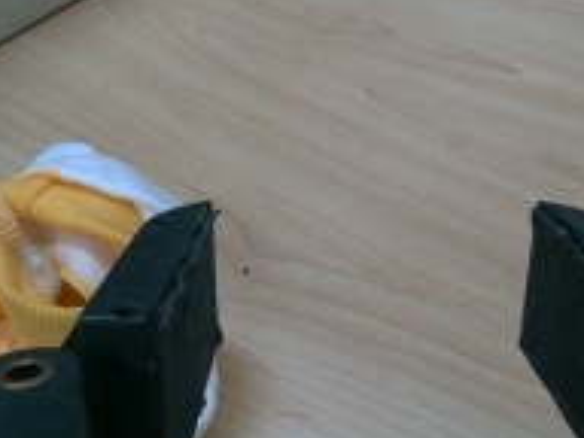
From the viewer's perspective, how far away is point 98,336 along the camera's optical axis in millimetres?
71

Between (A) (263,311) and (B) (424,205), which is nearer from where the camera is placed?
(A) (263,311)

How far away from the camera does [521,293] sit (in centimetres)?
23.1

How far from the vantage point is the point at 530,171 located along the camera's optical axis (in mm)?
272

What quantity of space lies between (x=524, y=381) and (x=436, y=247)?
0.061 meters

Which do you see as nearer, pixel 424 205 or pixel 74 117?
pixel 424 205

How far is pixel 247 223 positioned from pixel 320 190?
0.113ft

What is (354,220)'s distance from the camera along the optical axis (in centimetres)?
26.4

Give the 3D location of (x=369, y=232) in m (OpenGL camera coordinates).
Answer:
(0.031, -0.005, -0.258)

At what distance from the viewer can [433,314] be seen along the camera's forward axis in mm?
229

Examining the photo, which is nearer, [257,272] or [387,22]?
[257,272]

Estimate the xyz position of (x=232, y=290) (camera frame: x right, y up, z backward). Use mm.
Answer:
(-22, -26, -246)

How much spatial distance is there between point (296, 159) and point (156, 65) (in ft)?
0.378

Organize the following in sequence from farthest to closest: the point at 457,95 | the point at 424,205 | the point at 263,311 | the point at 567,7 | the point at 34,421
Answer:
the point at 567,7 → the point at 457,95 → the point at 424,205 → the point at 263,311 → the point at 34,421

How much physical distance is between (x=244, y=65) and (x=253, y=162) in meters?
0.080

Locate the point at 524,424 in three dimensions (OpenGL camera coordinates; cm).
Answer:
(7.1, -6.2, -19.8)

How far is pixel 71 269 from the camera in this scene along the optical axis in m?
0.176

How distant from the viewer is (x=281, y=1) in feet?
1.287

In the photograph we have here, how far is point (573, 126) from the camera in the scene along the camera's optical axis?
28.8 cm

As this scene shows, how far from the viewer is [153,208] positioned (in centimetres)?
18.8

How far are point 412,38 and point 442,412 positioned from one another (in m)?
0.215

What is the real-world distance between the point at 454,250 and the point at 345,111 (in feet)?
0.324

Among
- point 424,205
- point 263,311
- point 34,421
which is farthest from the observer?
point 424,205
